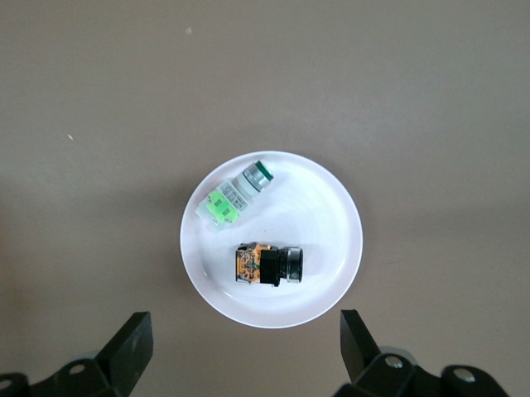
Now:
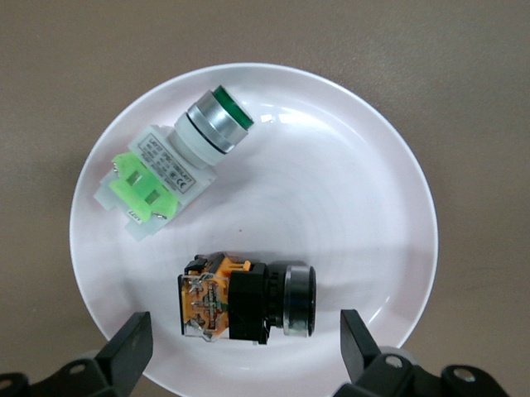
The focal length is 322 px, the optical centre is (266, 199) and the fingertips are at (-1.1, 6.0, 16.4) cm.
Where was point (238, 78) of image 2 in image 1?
[267, 157]
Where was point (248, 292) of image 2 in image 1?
[270, 258]
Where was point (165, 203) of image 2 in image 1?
[232, 214]
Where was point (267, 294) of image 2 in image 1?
[279, 260]
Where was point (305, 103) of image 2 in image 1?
[299, 168]
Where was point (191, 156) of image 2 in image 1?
[245, 193]
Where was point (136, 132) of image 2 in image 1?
[216, 180]
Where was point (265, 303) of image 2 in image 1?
[278, 265]
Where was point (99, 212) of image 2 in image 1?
[194, 219]
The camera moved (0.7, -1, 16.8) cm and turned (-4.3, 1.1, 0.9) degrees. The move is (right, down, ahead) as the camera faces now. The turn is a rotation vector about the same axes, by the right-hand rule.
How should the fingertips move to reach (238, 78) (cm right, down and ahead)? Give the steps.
Match in image 1: (267, 157)
Lens distortion: small
With the camera's turn undone = (267, 157) rotated by (4.3, -1.1, -0.9) degrees = (260, 132)
Shift in y = 132 − 78 = 54 px
Pixels from centre = 132 − 199 = -67 px
Depth = (focal length × move down − pixels from centre × move ahead) ÷ shift = (322 × (-1) − (-67) × 16.8) ÷ 54 = (-322 − (-1125.6)) ÷ 54 = 803.6 ÷ 54 = 14.9 cm
Right of the camera = (x − centre x) × depth ÷ focal length = (238 − 266) × 14.9 ÷ 322 = -1.3 cm
Down from the camera = (y − centre y) × depth ÷ focal length = (78 − 199) × 14.9 ÷ 322 = -5.6 cm
Offset = (right, down, depth) − fingertips = (-1.3, -5.6, 14.9) − (-1.1, 6.0, 16.4) = (-0.2, -11.6, -1.5) cm
Between the fingers? no
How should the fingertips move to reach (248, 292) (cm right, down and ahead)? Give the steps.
Match in image 1: (270, 258)
Lens distortion: small
With the camera's turn undone = (270, 258) rotated by (4.3, -1.1, -0.9) degrees = (265, 233)
Shift in y = 233 − 292 = -59 px
Pixels from centre = 233 − 199 = 34 px
Depth = (focal length × move down − pixels from centre × move ahead) ÷ shift = (322 × (-1) − 34 × 16.8) ÷ (-59) = (-322 − 571.2) ÷ (-59) = -893.2 ÷ (-59) = 15.1 cm
Right of the camera = (x − centre x) × depth ÷ focal length = (248 − 266) × 15.1 ÷ 322 = -0.8 cm
Down from the camera = (y − centre y) × depth ÷ focal length = (292 − 199) × 15.1 ÷ 322 = 4.4 cm
Offset = (right, down, depth) − fingertips = (-0.8, 4.4, 15.1) − (-1.1, 6.0, 16.4) = (0.3, -1.6, -1.3) cm
Between the fingers? maybe
